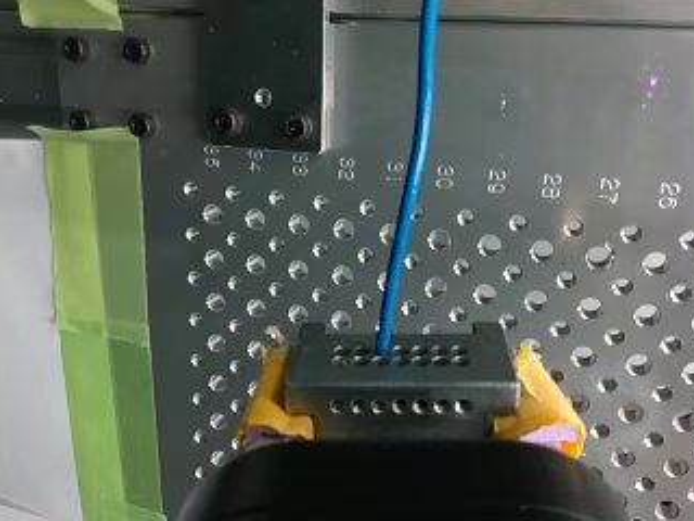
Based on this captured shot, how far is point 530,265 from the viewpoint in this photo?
24.7cm

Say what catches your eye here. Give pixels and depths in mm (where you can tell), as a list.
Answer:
- grey connector block (404, 367): 115 mm
- blue cable (410, 185)

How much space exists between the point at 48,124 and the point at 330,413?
25.1 centimetres

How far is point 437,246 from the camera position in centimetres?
25.8

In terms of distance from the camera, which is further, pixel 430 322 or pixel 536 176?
pixel 430 322

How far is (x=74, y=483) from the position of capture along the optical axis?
1.165 feet

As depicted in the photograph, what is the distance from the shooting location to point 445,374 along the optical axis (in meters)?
0.11

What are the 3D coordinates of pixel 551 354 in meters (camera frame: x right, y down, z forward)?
(0.081, 0.037, 0.253)

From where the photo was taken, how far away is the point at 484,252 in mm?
252

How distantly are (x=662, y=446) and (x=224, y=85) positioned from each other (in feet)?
0.73

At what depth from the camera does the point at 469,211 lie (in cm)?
25.1

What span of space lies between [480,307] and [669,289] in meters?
0.07

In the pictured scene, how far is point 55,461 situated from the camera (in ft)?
1.17

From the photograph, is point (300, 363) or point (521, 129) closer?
point (300, 363)

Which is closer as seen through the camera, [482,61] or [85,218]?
[482,61]

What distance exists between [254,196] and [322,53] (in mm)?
65

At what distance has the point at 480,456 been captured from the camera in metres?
0.08

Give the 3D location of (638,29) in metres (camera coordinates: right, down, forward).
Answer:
(0.098, -0.077, 0.216)
